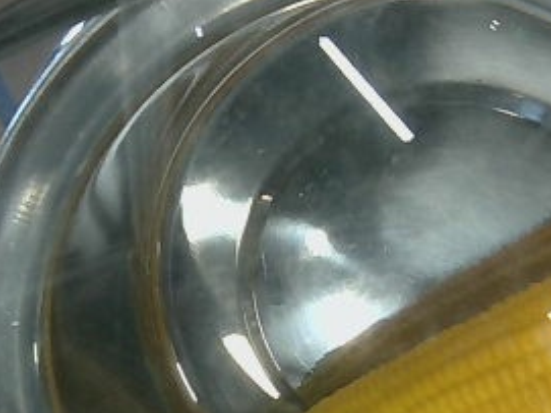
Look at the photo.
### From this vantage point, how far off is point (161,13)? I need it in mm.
213 mm

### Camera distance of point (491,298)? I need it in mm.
287 mm

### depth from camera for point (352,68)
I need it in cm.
27.0 cm

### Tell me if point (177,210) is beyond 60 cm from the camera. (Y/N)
N

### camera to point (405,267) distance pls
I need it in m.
0.306 m

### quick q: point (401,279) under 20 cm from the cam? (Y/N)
N

